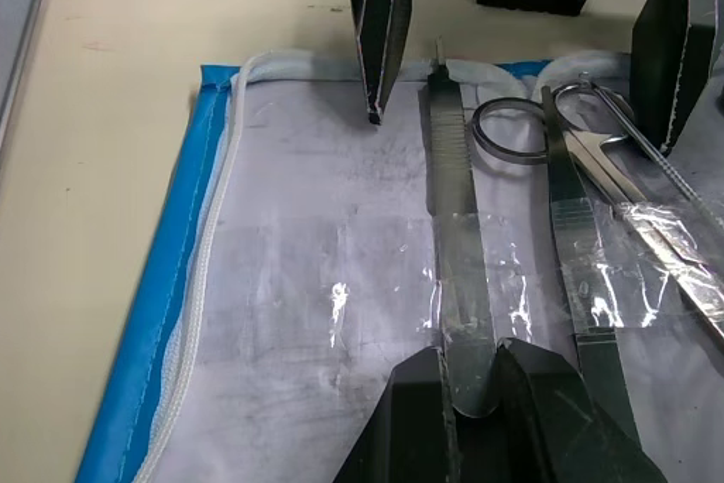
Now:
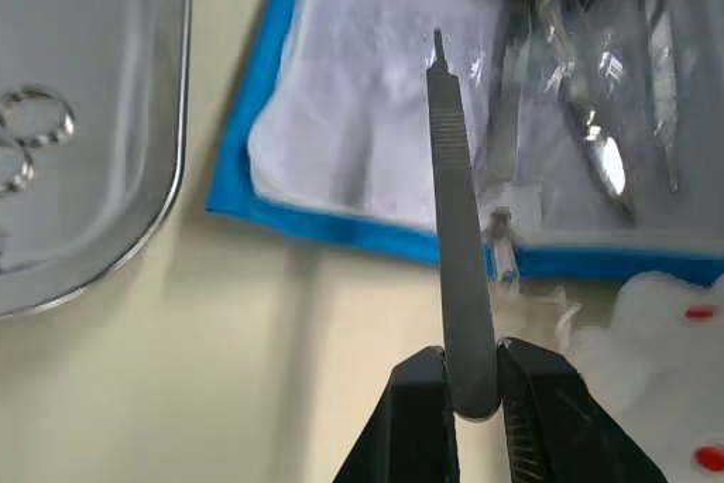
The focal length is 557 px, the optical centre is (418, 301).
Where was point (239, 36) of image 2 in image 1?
[118, 306]
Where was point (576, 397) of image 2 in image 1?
on the gripper
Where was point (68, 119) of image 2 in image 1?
out of view
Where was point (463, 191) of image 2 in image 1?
moved
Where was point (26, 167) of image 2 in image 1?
out of view
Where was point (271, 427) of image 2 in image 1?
out of view
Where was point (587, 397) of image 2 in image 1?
on the gripper
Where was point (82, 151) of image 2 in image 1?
out of view
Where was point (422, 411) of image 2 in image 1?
on the gripper
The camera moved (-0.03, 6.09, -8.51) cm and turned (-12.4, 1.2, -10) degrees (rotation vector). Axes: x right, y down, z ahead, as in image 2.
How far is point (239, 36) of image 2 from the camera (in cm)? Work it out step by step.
Match in image 1: (118, 306)
Lens distortion: small
Corrected for the turn = (118, 306) rotated by (12.4, -1.2, 10) degrees = (107, 127)
Shift in x = 107 − 239 = -132 px
Pixels from centre = 107 − 418 = -311 px
Depth = (focal length × move right − pixels from centre × move ahead) ÷ shift = (557 × (-0.03) − (-311) × (-8.51)) ÷ (-132) = (-16.71 − 2646.61) ÷ (-132) = -2663.32 ÷ (-132) = 20.2 cm
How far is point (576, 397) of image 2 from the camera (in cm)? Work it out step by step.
Match in image 1: it moves with the camera, so can't triangulate
Estimated depth ≈ 7.5 cm
